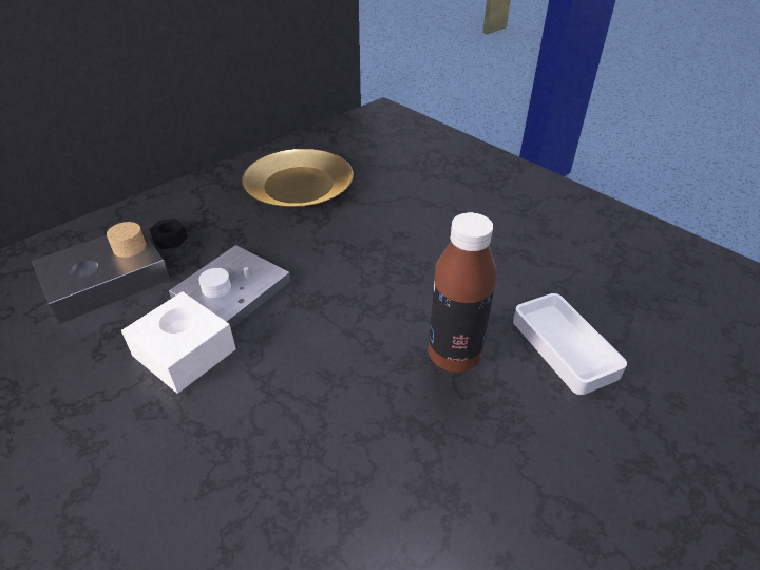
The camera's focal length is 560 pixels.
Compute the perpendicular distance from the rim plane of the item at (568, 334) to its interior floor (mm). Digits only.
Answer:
14
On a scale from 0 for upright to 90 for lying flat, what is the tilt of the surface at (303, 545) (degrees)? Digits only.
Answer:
90
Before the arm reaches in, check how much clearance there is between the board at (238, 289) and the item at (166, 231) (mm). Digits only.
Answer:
61
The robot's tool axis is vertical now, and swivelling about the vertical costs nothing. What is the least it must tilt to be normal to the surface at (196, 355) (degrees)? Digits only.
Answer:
89
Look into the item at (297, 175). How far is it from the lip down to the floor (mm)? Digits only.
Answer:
13
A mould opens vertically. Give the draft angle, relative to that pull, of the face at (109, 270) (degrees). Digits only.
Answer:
90
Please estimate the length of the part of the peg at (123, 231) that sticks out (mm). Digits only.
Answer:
21
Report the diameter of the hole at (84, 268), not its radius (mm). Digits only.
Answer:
25
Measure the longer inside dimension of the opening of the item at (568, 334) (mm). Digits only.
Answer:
94
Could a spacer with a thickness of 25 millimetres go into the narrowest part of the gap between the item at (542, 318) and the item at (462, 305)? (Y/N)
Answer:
Y
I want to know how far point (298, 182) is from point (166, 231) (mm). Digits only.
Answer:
175
